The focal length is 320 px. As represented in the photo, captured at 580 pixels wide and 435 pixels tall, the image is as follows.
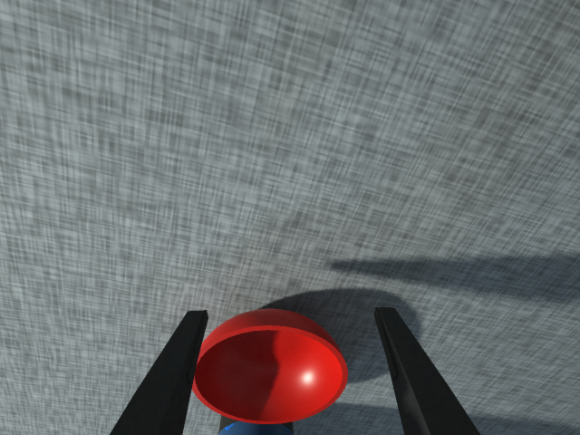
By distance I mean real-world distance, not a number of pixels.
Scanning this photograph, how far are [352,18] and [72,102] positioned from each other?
108 millimetres

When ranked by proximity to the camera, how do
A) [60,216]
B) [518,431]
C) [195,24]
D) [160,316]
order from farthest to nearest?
1. [518,431]
2. [160,316]
3. [60,216]
4. [195,24]

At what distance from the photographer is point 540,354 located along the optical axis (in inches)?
8.00

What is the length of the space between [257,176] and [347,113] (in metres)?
0.045

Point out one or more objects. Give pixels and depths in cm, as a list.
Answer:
- bowl (269, 368): 19.4 cm

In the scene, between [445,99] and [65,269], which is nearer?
[445,99]

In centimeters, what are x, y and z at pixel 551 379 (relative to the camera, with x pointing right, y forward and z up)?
(17.9, 21.7, -11.1)

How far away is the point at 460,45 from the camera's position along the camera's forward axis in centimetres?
11.5

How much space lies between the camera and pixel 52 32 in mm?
109

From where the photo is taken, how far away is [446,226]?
153 millimetres

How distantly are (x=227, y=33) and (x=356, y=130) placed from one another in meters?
0.060

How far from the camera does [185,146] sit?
13.0 centimetres

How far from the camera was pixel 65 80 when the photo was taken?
0.382 feet

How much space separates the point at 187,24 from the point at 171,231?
86mm

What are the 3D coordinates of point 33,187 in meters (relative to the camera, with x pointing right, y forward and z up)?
(-0.111, 0.137, 0.013)

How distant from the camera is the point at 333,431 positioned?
0.242 m

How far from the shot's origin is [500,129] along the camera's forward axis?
0.427ft

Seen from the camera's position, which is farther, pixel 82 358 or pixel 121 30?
pixel 82 358
